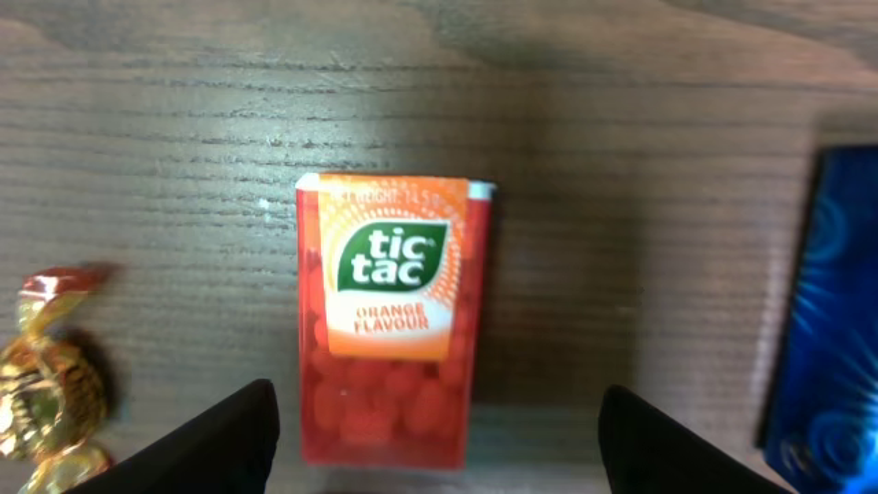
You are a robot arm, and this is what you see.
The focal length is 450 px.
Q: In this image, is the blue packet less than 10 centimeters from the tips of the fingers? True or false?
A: True
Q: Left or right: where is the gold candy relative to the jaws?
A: Left
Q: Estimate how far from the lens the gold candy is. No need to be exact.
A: About 9 centimeters
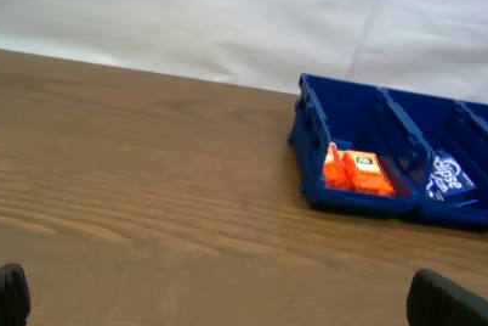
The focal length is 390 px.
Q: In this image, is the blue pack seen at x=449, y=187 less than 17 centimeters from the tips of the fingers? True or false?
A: False
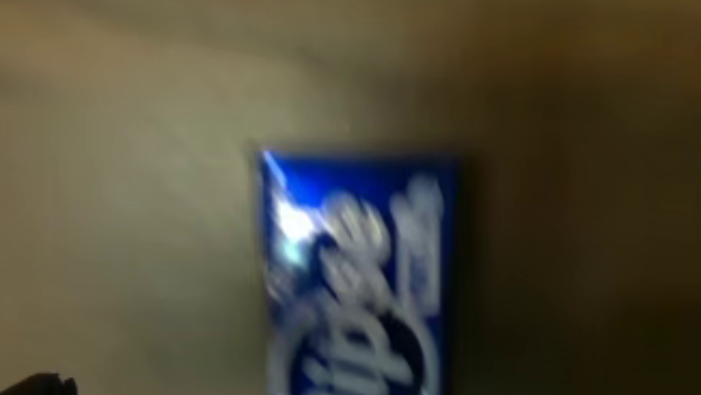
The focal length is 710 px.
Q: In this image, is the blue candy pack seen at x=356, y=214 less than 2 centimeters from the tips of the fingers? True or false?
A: False
